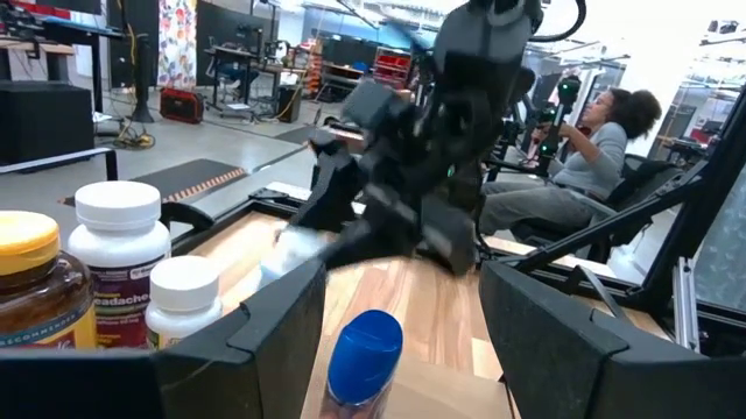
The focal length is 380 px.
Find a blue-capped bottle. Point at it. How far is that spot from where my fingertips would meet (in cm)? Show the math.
Where the fingertips would meet: pixel (410, 278), depth: about 11.0 cm
Blue-capped bottle: pixel (366, 354), depth: about 22.1 cm
Forward = object depth - fingertip depth = 22.1 - 11.0 = 11.1 cm
Right of the fingertips: about -1.5 cm
Down from the fingertips: about 6.4 cm
Distance = sqrt(forward^2 + right^2 + down^2) = sqrt(11.1^2 + (-1.5)^2 + 6.4^2) = 12.9 cm
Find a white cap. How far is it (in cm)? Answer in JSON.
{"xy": [118, 205], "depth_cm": 25.1}
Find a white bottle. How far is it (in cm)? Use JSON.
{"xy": [184, 307], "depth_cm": 24.6}
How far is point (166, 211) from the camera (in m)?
0.55
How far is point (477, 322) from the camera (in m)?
0.51
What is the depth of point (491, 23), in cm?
26.6
